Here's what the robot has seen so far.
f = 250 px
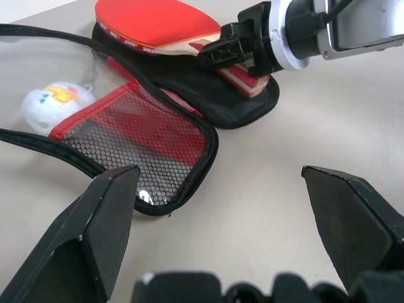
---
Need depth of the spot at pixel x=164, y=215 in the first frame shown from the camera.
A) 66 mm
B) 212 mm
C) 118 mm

B

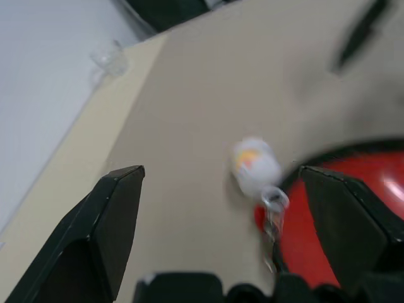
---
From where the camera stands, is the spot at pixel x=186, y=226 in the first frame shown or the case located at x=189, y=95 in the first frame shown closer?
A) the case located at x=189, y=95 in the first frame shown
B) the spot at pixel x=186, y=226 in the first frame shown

B

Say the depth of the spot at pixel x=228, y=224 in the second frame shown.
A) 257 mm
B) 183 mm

A

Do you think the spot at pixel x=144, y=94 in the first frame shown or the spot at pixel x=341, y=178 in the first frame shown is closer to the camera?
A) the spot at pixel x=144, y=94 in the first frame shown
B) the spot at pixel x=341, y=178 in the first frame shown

B

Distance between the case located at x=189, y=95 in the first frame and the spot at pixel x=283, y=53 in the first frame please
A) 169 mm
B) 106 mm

B

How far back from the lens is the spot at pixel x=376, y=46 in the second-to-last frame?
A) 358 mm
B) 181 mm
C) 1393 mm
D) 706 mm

B

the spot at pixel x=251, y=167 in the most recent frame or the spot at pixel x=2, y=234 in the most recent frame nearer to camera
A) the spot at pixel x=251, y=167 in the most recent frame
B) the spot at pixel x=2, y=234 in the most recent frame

A

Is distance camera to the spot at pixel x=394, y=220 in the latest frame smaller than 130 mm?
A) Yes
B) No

A

